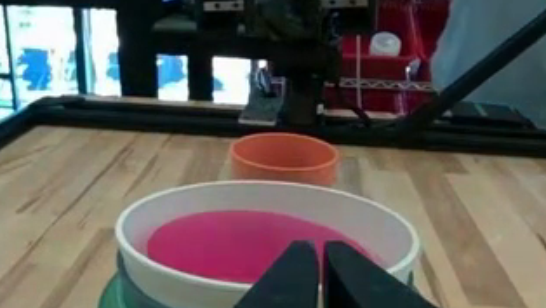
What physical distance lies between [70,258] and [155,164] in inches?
8.94

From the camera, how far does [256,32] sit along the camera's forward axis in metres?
0.564

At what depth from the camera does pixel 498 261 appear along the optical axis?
49.2 centimetres

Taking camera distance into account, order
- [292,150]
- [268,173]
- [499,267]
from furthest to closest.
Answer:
[499,267]
[292,150]
[268,173]

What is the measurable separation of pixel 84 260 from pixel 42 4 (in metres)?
0.803

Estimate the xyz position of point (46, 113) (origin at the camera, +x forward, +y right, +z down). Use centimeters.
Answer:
(79.3, -32.2, -5.6)

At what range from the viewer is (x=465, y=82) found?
75.3 centimetres

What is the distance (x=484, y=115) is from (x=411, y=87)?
1459mm

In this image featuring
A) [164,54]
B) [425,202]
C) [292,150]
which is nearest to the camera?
[292,150]

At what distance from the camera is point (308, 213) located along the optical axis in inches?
13.50

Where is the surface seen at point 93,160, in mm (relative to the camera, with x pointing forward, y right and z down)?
(672, -216, 9)

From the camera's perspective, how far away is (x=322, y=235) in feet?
1.085

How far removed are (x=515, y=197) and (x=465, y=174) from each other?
2.90 inches

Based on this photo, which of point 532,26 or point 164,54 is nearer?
point 532,26

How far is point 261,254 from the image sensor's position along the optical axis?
32.9cm

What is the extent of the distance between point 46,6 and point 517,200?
0.925 m

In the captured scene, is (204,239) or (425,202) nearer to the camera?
(204,239)

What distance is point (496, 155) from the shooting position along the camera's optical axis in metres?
0.767

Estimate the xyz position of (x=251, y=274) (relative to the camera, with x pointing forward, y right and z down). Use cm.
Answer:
(32.0, -1.3, 6.9)

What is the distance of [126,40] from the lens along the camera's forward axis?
110.2cm

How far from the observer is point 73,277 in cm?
43.2

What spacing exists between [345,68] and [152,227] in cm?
198.5
